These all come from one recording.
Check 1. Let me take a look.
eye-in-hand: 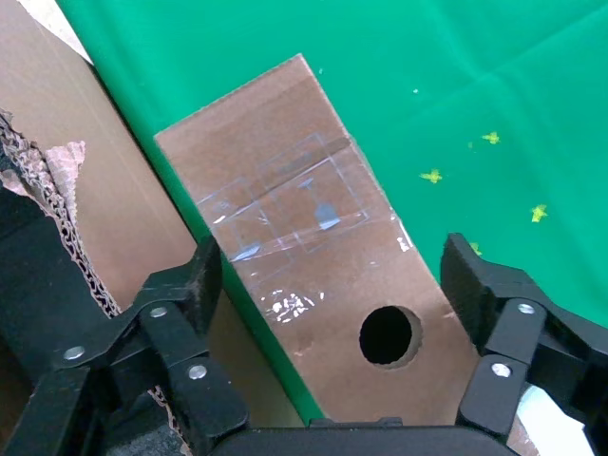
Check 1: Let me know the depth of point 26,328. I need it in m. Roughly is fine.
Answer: around 0.37 m
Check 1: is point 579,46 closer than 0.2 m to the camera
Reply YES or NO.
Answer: NO
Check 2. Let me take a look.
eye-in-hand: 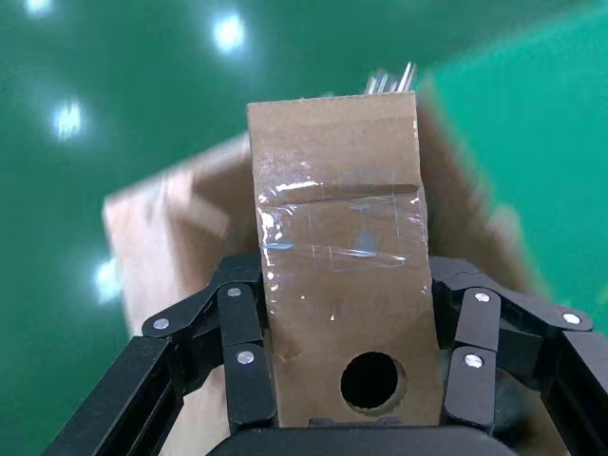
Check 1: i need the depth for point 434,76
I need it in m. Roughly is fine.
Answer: around 0.36 m
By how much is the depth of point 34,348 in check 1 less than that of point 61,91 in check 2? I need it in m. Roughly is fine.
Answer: 0.30 m
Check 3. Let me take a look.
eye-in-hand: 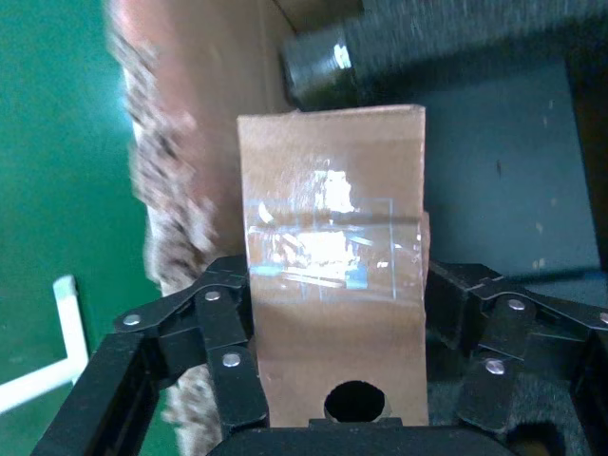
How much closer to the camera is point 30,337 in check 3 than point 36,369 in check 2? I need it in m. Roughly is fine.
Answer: 0.17 m
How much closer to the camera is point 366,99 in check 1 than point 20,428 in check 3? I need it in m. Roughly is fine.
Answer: 0.12 m
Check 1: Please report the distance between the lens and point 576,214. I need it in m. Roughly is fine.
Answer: around 0.38 m
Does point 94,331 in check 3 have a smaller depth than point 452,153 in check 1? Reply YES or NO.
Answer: NO
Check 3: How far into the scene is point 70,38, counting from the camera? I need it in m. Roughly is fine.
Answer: around 0.39 m
